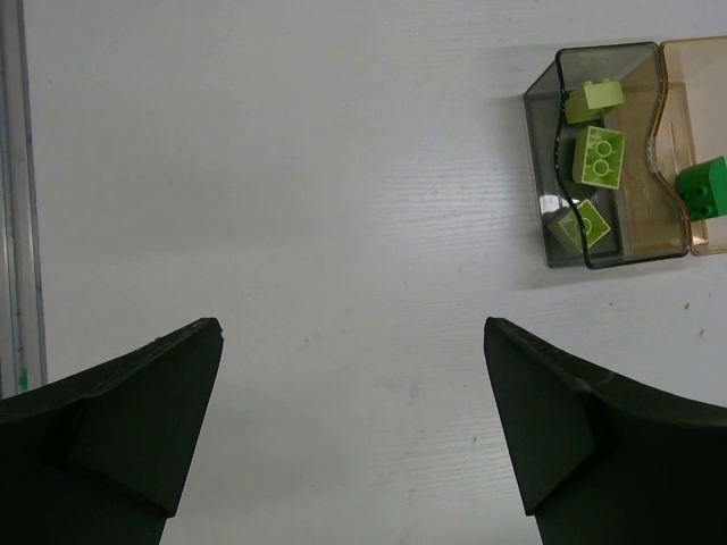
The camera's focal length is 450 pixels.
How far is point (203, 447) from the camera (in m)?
0.344
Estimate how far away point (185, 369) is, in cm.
12.4
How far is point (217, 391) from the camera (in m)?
0.346
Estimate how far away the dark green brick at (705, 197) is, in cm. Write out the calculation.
Actual span: about 4.6 cm
Edges: (699, 164), (709, 218)
Apparent span = sqrt((709 - 699)^2 + (218 - 164)^2) = 55 px
Distance from the camera = focal length * actual span / apparent span = 450 * 4.6 / 55 = 37.6 cm
